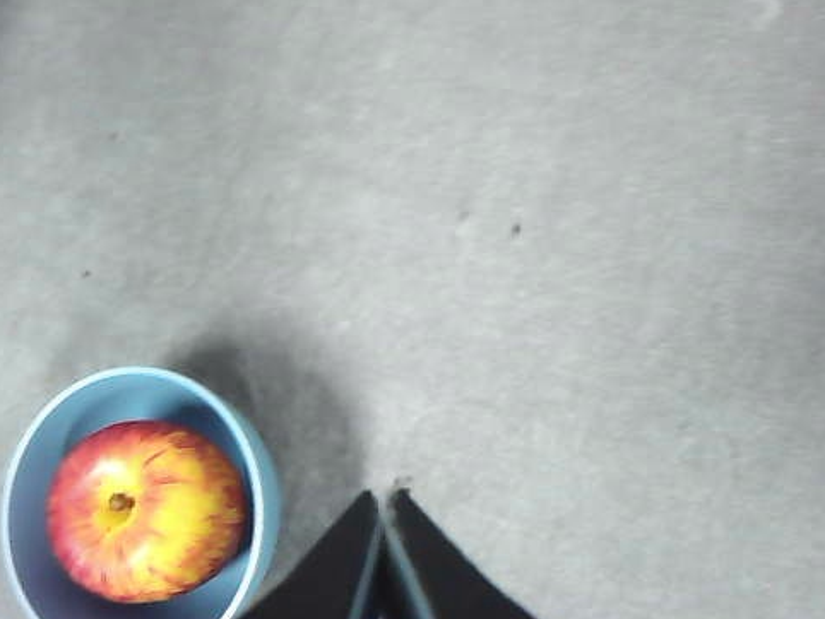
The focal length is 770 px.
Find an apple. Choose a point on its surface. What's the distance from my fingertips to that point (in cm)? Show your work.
Where the fingertips would meet: at (385, 508), depth ≈ 13.4 cm
Apple: at (146, 506), depth ≈ 30.2 cm
Forward = object depth - fingertip depth = 30.2 - 13.4 = 16.8 cm
Right of the fingertips ≈ -9.4 cm
Down from the fingertips ≈ 3.2 cm
Total distance = √(forward² + right² + down²) = √(16.8² + (-9.4)² + 3.2²) = 19.5 cm
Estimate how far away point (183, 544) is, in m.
0.30
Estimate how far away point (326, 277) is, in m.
0.36
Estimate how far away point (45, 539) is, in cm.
33.9
